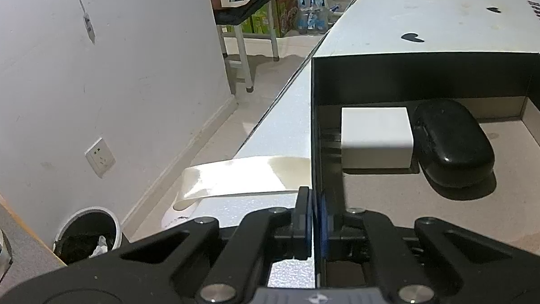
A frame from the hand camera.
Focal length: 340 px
Turning the picture 90 degrees clockwise into portrait, which half would hold the white block at (377, 138), the bottom or top?
A) bottom
B) top
-> A)
On which side should I place a label so it stays clear of the black case at (453, 144), right or left?
A) right
B) left
-> B)
